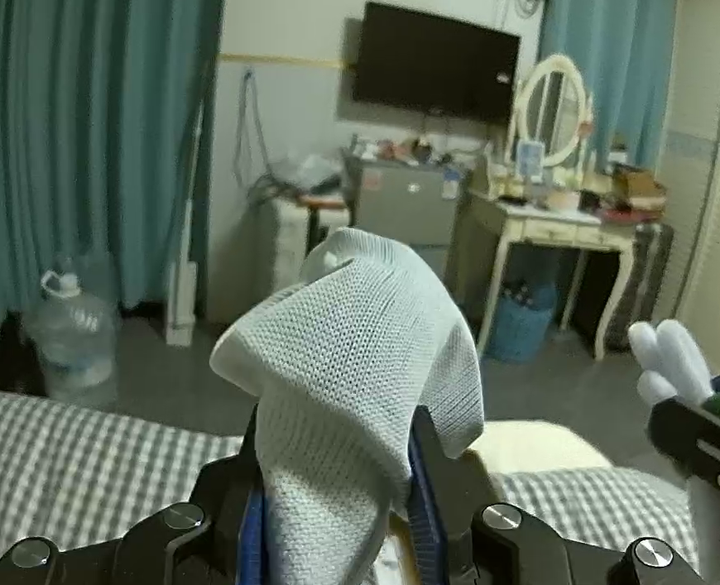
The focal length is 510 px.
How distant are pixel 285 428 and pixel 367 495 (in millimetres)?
23

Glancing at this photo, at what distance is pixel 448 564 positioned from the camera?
0.073 meters

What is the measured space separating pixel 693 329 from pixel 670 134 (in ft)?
3.412

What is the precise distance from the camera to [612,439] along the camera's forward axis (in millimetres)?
1750

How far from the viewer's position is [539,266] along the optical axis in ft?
7.918

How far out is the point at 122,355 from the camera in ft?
6.175

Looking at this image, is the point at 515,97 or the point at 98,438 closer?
the point at 98,438

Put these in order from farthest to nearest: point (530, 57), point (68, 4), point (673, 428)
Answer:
point (530, 57) → point (68, 4) → point (673, 428)

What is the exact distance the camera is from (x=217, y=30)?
5.894 feet

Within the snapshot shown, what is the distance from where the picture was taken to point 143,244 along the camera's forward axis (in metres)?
2.081

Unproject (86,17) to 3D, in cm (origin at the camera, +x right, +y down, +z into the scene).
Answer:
(-110.1, -112.6, 164.4)

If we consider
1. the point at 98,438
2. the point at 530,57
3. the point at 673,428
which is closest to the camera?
the point at 673,428

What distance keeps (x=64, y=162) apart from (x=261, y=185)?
2.841 ft

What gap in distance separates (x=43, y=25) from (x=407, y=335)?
2223mm

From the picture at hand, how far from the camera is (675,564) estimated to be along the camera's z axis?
63mm

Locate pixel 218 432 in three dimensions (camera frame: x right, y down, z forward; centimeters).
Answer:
(-45.9, 45.6, 157.5)

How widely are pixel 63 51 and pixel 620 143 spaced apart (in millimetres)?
2644

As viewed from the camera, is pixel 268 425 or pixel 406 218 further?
pixel 406 218

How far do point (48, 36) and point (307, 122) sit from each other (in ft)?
3.854

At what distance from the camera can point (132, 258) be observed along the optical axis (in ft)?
6.762

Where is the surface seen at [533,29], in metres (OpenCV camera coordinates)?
(0.823, -1.225, 2.067)

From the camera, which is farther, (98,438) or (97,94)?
(97,94)

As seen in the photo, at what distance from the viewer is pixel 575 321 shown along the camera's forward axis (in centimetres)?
256.2
